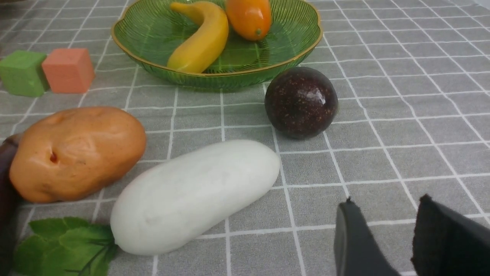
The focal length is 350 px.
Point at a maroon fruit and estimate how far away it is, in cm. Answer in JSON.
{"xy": [301, 101], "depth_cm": 29.3}
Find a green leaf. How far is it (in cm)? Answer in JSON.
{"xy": [65, 239], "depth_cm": 21.4}
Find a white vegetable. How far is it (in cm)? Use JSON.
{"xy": [195, 195], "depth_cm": 22.3}
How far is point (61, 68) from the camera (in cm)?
36.0
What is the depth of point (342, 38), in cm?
47.4
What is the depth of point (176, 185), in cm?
22.5
